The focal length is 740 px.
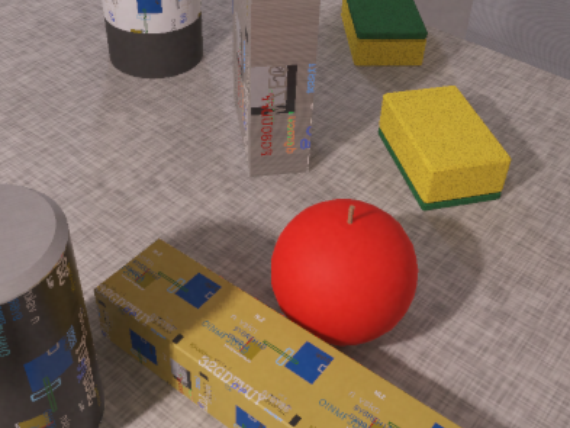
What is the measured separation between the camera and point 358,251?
35.0cm

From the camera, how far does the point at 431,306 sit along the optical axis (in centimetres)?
41.4

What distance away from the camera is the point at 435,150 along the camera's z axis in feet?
1.510

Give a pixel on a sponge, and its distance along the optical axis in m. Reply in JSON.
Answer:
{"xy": [443, 147], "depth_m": 0.463}

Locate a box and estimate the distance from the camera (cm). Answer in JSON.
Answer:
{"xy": [283, 389], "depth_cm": 32.9}

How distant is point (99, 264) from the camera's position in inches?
16.88

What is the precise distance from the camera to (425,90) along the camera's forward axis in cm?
50.9

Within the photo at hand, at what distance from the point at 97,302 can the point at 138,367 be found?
3.9 cm

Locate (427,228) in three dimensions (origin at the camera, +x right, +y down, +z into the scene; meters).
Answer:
(0.089, 0.009, 0.460)

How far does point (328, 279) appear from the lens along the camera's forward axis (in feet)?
1.143

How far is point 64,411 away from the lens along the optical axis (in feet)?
1.034

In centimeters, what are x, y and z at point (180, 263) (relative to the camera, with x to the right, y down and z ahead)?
(-5.4, 2.5, 38.1)

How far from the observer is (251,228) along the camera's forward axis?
454 millimetres
